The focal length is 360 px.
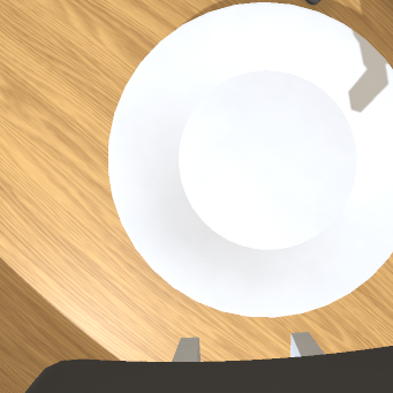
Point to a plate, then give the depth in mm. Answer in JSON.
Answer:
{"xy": [264, 159], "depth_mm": 265}

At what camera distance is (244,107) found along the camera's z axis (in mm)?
262

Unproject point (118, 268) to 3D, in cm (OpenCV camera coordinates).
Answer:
(-6.4, 5.9, 28.9)

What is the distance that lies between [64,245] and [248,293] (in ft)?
0.512

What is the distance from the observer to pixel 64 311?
0.978 ft

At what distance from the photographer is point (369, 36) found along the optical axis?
0.822ft

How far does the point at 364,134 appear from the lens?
0.253 meters

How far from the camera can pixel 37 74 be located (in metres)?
0.277

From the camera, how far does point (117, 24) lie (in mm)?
267

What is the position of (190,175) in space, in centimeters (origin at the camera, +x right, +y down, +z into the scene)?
(-0.4, -1.5, 27.1)

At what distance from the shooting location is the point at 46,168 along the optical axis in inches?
11.22

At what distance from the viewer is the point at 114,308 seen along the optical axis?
0.961 feet
